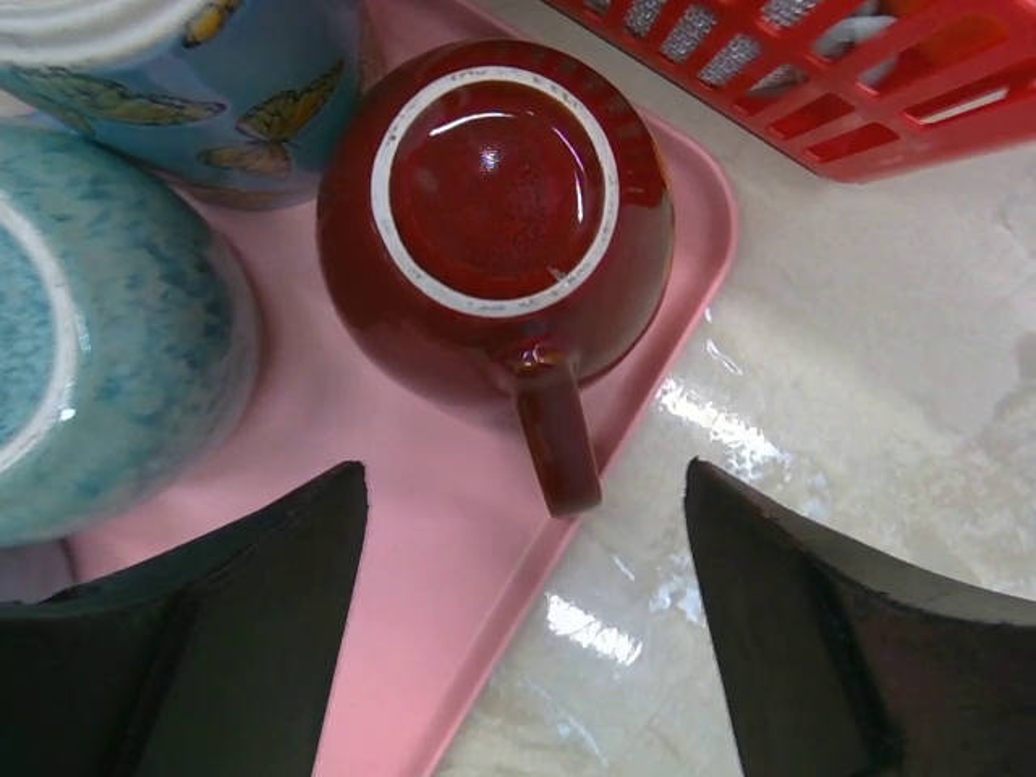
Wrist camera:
How far apart, point to point, are the handle @ (544, 389) and the rounded teal glazed mug @ (131, 327) in cm? Roughly is fine.
9
